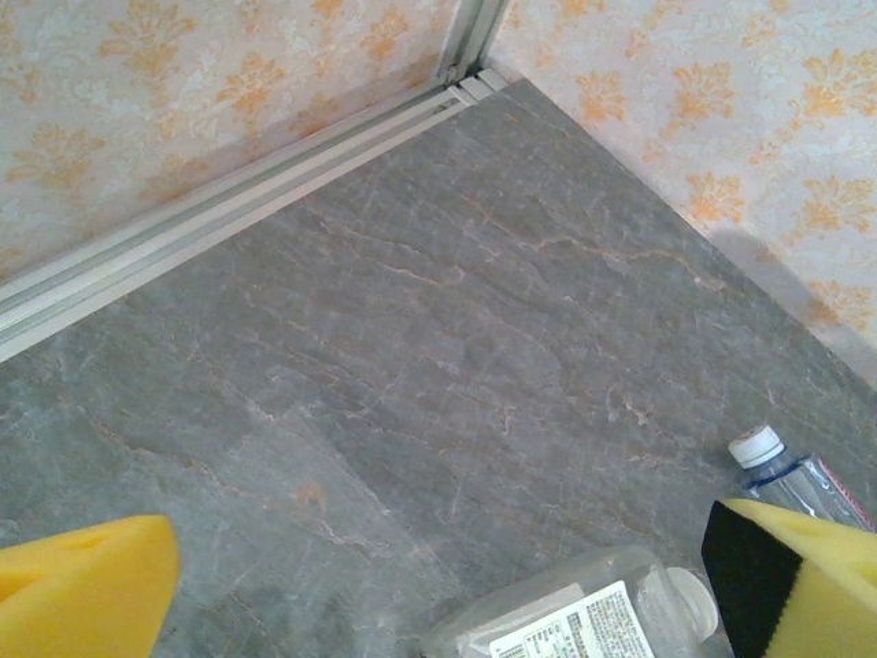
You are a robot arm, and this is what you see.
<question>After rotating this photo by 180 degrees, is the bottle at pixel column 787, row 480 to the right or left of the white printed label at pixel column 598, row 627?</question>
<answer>Left</answer>
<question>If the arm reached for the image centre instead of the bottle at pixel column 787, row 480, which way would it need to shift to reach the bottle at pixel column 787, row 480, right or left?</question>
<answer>Right</answer>
